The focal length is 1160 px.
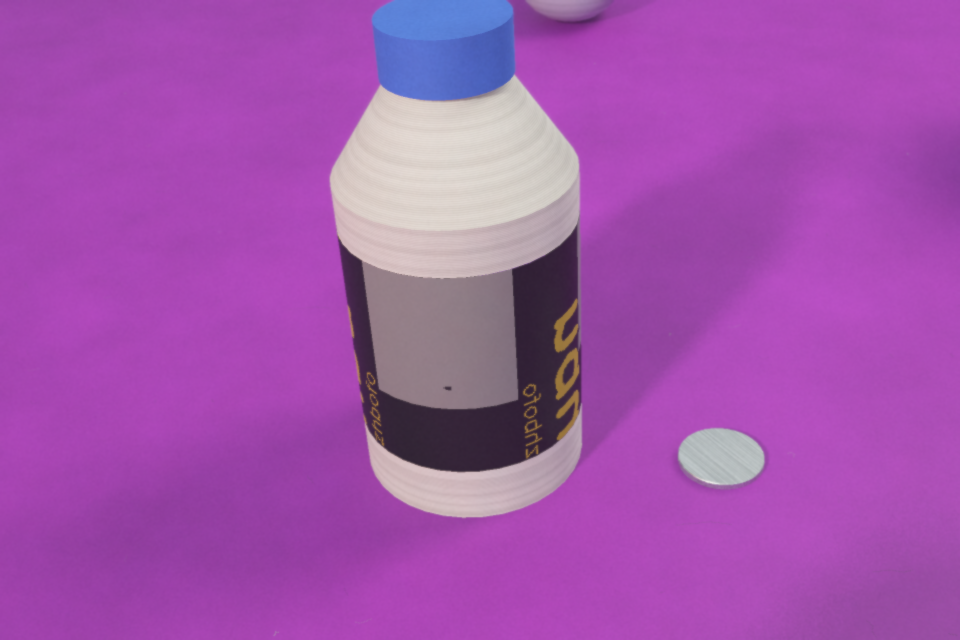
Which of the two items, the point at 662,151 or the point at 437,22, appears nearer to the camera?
the point at 437,22

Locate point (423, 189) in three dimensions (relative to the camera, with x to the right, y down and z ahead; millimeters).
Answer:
(-12, -27, 243)

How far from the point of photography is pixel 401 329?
261mm

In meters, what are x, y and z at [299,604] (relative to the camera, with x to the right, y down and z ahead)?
(-0.042, 0.066, 0.269)

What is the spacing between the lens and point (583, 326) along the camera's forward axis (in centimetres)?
35.5

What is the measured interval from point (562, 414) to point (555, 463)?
14 mm

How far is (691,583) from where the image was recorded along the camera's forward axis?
0.268m

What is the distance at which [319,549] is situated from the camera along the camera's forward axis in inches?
11.15

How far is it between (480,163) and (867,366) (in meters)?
0.148

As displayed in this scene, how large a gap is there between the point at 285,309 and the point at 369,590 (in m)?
0.126

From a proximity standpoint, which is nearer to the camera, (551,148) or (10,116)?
(551,148)

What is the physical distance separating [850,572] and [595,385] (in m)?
0.091

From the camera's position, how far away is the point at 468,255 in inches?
9.70

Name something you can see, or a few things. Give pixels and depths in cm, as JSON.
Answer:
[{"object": "coin", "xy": [721, 458], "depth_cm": 29.9}]

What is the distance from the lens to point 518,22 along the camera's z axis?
22.53 inches

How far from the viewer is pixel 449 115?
0.795 ft

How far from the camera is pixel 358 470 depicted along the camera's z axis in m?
0.306

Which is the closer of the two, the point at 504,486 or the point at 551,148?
the point at 551,148
